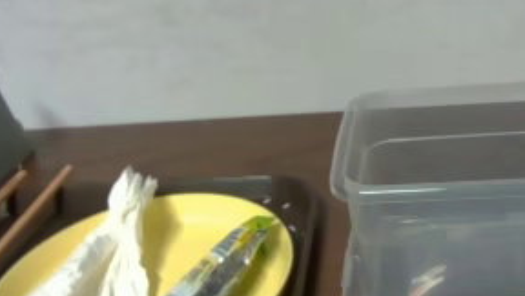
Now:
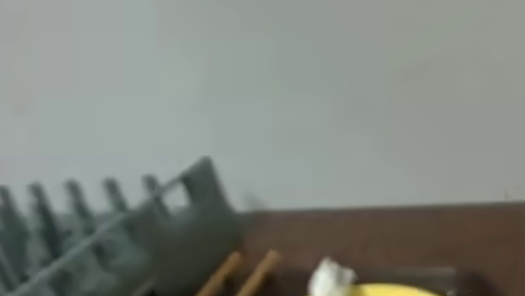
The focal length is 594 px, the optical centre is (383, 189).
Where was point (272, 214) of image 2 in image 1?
[71, 131]
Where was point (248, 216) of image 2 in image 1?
[42, 134]
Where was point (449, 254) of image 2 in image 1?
[267, 163]
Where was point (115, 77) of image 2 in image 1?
out of view
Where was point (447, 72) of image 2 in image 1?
out of view
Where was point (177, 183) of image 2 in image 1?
out of view
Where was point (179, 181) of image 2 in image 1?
out of view
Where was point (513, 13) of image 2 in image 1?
out of view
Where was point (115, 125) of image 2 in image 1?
out of view
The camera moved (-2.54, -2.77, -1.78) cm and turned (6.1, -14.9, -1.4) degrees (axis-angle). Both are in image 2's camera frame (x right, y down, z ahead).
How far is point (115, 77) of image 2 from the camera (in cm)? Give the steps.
Match in image 1: out of view, so can't triangulate
Depth ≈ 70.9 cm
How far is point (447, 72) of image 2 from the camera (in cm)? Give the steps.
Match in image 1: out of view, so can't triangulate
Depth ≈ 59.3 cm
